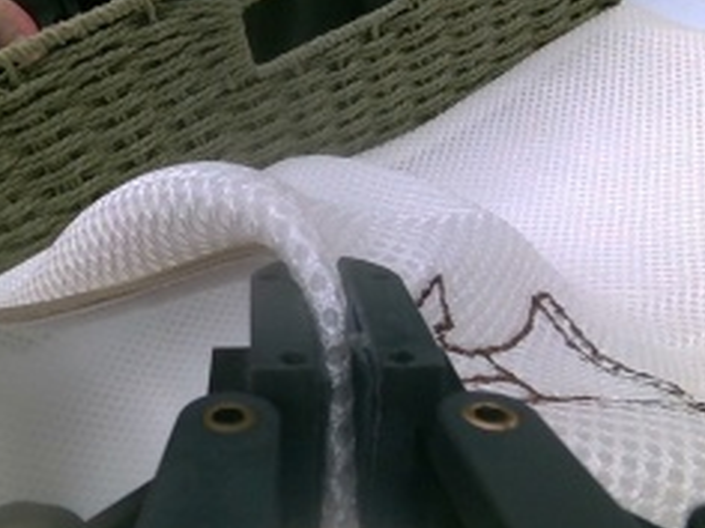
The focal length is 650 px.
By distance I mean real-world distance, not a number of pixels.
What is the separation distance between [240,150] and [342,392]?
21.3cm

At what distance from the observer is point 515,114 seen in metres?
0.34

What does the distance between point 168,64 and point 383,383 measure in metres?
0.20

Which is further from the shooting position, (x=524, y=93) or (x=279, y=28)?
(x=524, y=93)

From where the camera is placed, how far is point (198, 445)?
6.7 centimetres

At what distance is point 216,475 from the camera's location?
0.208 ft

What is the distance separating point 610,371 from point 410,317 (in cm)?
15.8

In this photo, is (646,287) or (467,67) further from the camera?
(467,67)

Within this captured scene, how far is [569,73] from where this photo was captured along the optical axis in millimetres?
348

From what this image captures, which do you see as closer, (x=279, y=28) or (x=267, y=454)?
(x=267, y=454)

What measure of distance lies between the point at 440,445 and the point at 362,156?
0.852ft

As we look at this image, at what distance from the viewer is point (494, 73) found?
13.83 inches

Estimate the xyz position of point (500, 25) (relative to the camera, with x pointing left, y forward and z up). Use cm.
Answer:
(-7.3, 34.1, 12.0)

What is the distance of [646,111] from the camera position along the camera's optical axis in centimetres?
32.4

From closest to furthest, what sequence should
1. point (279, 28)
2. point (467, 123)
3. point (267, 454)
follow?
1. point (267, 454)
2. point (279, 28)
3. point (467, 123)

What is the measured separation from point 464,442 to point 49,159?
8.60 inches

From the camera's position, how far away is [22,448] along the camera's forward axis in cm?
17.1

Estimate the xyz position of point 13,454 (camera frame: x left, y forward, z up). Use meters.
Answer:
(0.095, 0.169, -0.054)

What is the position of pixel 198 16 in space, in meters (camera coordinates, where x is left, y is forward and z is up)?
(0.060, 0.246, 0.096)

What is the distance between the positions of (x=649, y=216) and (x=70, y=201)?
237 millimetres

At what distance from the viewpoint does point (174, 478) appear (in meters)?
0.06

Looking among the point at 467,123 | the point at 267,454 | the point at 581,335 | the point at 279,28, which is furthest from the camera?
the point at 467,123

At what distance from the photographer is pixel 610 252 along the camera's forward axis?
0.27 m
